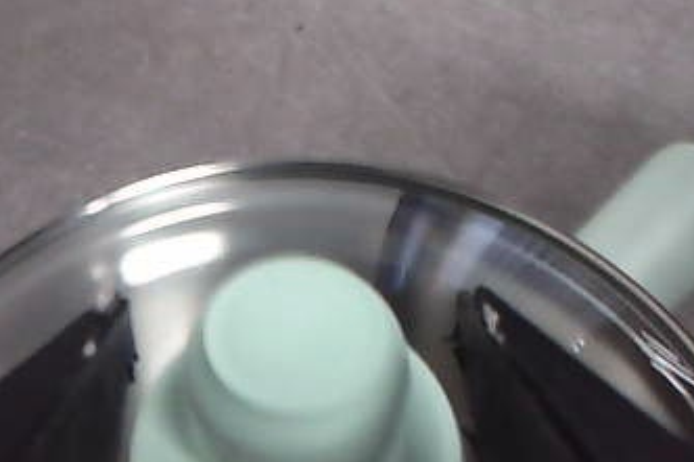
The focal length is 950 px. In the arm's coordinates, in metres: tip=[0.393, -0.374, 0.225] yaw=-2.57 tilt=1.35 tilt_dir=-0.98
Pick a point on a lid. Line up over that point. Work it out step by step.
Lid: pixel (159, 241)
Spot straight below the gripper: (298, 296)
Error right in the image ≈ -0.033 m
Error up in the image ≈ 0.057 m
Image right, in the arm's axes = (cos(yaw), sin(yaw)) = (cos(-2.57), sin(-2.57)) = (-0.841, -0.541)
Image up, in the arm's axes = (-sin(yaw), cos(yaw)) = (0.541, -0.841)
Move = error right × image right + error up × image up = -0.033 × (-0.841, -0.541) + 0.057 × (0.541, -0.841) = (0.059, -0.030) m
New position = tip + move = (0.393, -0.374) + (0.059, -0.030) = (0.452, -0.404) m
Distance to move = √(0.059² + (-0.030)²) = 0.066 m
Lined up before moving (within 0.02 m)? 0.066 ≥ 0.02, so no
